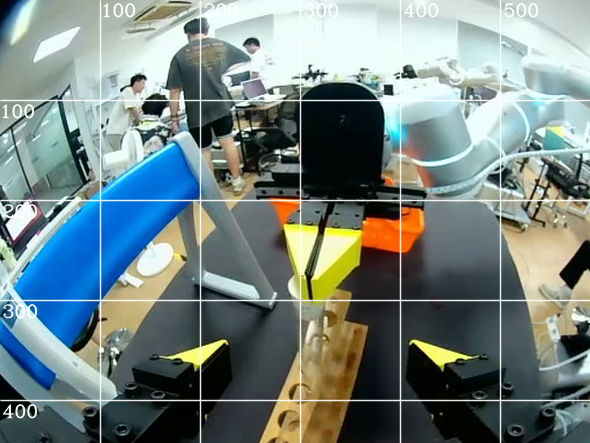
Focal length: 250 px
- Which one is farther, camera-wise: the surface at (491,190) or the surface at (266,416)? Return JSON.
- {"estimate": "surface at (491,190)"}
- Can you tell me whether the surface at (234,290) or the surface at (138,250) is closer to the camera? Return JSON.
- {"estimate": "surface at (138,250)"}
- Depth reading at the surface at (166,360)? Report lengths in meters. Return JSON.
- {"estimate_m": 0.068}
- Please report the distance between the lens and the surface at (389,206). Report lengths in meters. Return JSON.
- {"estimate_m": 0.182}
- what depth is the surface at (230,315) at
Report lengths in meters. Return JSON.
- {"estimate_m": 0.365}
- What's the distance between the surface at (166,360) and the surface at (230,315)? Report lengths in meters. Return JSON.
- {"estimate_m": 0.319}
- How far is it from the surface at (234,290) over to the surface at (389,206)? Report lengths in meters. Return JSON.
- {"estimate_m": 0.297}
